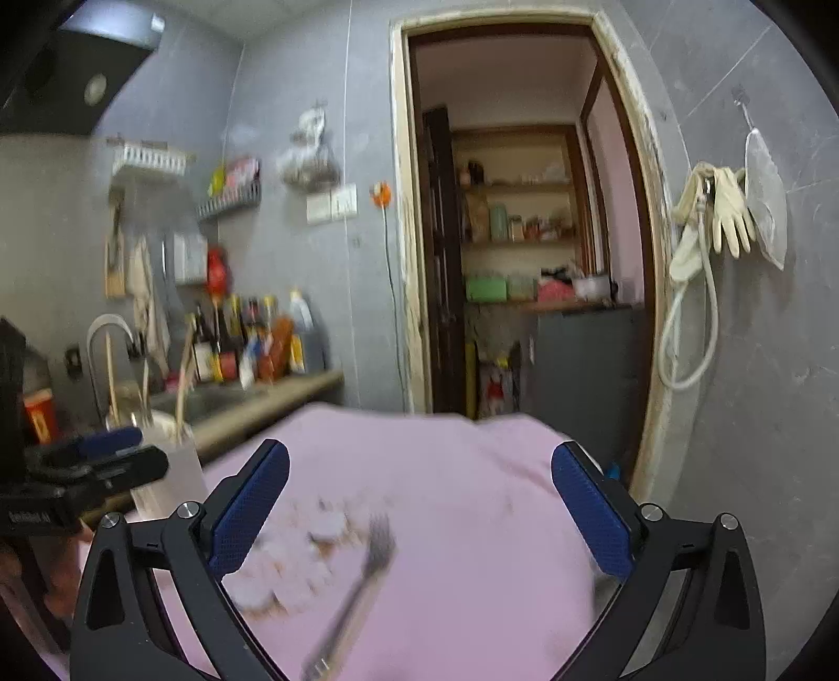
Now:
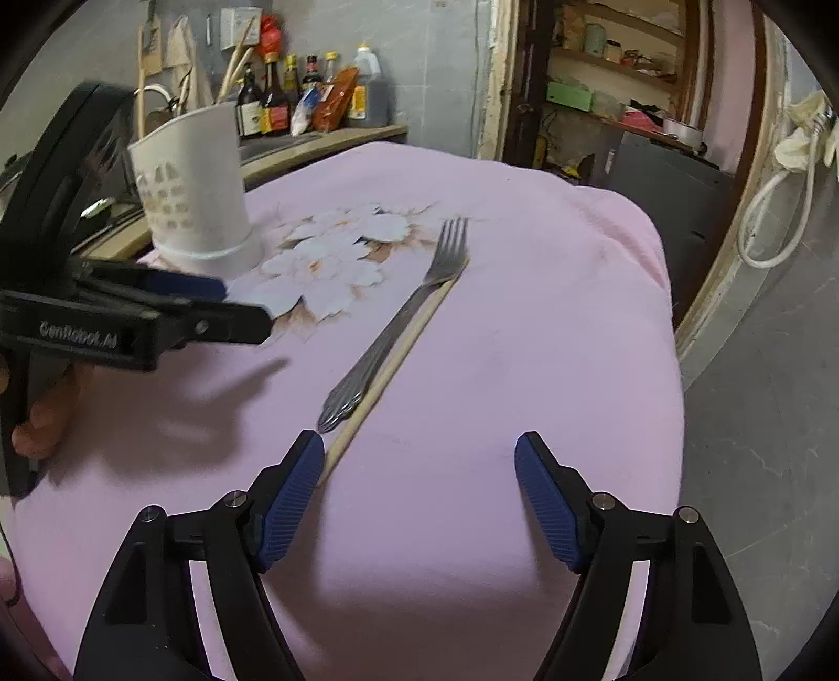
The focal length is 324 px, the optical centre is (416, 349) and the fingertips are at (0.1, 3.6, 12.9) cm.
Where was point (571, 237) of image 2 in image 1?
[485, 490]
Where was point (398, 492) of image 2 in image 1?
out of view
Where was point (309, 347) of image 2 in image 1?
[286, 630]
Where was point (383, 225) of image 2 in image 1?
[325, 522]
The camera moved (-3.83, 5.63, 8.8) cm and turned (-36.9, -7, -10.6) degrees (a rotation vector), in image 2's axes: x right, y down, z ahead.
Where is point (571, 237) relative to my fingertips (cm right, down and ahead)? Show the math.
Match in image 1: (485, 490)
Lens distortion: too large to triangulate
Depth: about 26.5 cm
Right of the camera: about 14.5 cm
Down from the camera: about -10.5 cm
From the fingertips = (right, down, depth) - fingertips = (14.5, -10.5, 26.5) - (0.1, 3.6, 12.9) = (14.4, -14.1, 13.6) cm
Between the fingers? no
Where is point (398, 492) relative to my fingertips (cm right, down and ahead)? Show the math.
Match in image 1: out of view, so can't triangulate
Depth: about 11.6 cm
Right of the camera: about -0.7 cm
Down from the camera: about 5.5 cm
From the fingertips = (right, down, depth) - fingertips = (-0.7, 5.5, 11.6) - (0.1, 3.6, 12.9) = (-0.8, 1.9, -1.3) cm
Between the fingers? maybe
